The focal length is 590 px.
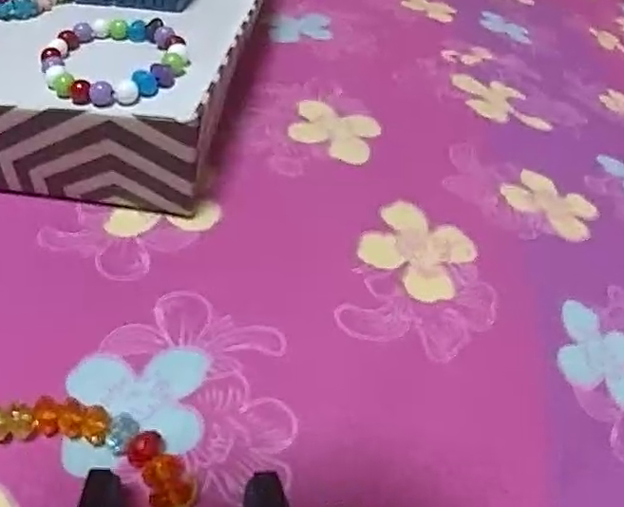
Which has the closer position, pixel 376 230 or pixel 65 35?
pixel 376 230

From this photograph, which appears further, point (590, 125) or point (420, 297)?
point (590, 125)

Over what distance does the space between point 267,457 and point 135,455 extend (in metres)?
0.031

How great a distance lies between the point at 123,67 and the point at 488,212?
15.9 centimetres

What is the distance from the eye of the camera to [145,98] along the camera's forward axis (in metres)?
0.218

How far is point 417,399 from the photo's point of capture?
0.149 meters

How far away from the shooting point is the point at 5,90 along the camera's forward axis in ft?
0.704

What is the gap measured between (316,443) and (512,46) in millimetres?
285

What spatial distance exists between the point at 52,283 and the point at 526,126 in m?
0.216

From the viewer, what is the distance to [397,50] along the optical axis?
28.5 cm

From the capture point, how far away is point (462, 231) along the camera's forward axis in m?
0.197

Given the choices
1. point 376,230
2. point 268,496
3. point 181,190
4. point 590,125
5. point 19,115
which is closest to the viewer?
point 268,496

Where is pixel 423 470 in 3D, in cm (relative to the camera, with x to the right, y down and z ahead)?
(2.9, 5.2, 13.5)

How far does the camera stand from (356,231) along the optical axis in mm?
187

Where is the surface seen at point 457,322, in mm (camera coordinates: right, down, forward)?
(44, 19, 169)

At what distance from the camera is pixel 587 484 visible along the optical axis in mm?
140

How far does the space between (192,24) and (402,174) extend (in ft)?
0.442

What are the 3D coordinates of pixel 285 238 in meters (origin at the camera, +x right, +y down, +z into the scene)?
(-0.008, -0.004, 0.179)

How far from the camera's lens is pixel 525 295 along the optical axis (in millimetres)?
182

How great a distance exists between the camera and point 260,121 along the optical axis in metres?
0.220

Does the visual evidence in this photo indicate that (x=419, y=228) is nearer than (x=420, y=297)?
No

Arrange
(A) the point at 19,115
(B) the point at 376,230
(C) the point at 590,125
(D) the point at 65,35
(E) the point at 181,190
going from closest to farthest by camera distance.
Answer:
(A) the point at 19,115 → (E) the point at 181,190 → (B) the point at 376,230 → (D) the point at 65,35 → (C) the point at 590,125

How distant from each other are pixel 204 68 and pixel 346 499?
7.27 inches
